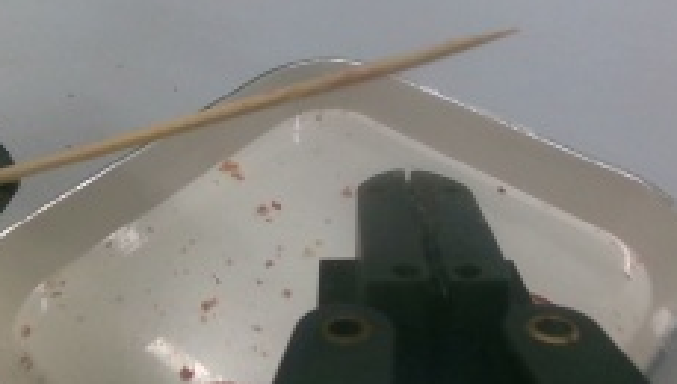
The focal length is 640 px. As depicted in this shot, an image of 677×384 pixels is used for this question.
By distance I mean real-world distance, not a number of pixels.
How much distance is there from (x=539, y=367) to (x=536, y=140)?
0.443 feet

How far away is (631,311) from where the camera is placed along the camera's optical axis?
0.161 m

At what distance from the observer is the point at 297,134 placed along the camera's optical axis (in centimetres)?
22.5

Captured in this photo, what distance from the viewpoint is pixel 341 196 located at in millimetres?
200

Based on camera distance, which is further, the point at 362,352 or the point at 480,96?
the point at 480,96

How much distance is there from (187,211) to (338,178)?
4.8 centimetres

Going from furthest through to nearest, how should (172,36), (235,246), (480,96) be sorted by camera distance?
(172,36) → (480,96) → (235,246)

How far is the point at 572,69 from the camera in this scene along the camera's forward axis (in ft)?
0.811

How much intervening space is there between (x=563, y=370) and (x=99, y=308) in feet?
0.465

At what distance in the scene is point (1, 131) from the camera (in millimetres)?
246

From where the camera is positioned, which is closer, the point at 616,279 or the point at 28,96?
the point at 616,279

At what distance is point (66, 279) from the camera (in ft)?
0.605

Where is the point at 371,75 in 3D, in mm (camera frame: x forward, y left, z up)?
(215, -11, 39)

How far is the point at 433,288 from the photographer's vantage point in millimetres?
84

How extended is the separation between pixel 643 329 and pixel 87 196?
0.510 feet

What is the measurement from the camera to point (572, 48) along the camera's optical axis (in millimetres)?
258

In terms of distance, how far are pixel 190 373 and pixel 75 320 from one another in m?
0.039

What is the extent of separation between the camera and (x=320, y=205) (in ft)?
0.650

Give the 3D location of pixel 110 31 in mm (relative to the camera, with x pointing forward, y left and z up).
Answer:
(298, 105, 75)

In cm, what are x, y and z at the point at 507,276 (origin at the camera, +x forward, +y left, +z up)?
(8.3, -2.2, -1.1)

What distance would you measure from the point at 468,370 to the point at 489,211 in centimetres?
11.5

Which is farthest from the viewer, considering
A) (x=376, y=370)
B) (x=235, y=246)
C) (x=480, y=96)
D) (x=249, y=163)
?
(x=480, y=96)

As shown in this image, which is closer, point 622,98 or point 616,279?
point 616,279
